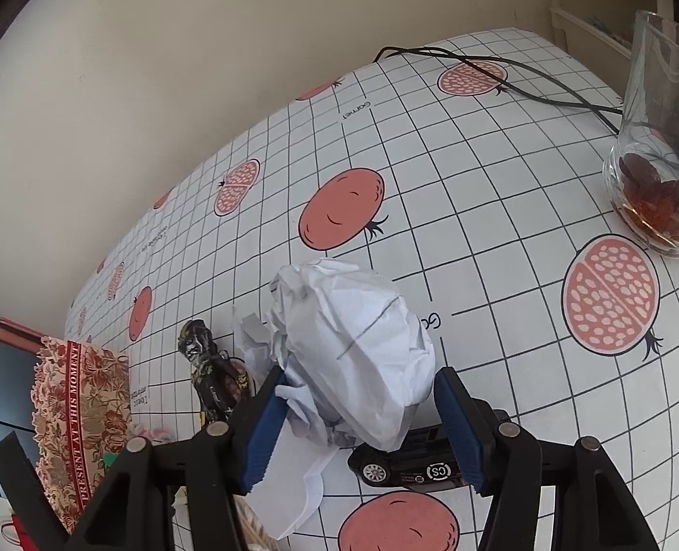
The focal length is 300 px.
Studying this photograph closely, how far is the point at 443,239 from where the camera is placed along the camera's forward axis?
0.163 metres

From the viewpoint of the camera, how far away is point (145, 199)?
0.482 metres

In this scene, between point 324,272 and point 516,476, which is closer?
point 516,476

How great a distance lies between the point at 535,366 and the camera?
114mm

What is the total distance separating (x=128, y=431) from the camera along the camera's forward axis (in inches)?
9.57

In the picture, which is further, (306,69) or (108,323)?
(108,323)

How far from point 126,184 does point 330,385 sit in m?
0.571

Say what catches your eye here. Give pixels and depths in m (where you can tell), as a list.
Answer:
- black cable (499, 71)
- glass (667, 147)
- black toy car (408, 464): 0.098 m
- crumpled white paper (355, 340): 0.096 m

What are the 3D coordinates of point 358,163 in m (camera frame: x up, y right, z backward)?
(0.088, 0.014, -0.219)

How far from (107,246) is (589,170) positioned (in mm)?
854

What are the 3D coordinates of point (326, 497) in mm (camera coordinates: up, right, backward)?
(-127, -10, -135)

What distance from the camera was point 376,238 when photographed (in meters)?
0.184

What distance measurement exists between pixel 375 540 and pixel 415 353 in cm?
11.7

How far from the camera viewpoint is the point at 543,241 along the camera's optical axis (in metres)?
0.133

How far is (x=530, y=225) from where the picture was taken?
140 mm

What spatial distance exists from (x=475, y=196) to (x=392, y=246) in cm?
6.1

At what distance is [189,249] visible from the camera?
0.295m

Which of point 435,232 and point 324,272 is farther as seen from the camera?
point 435,232
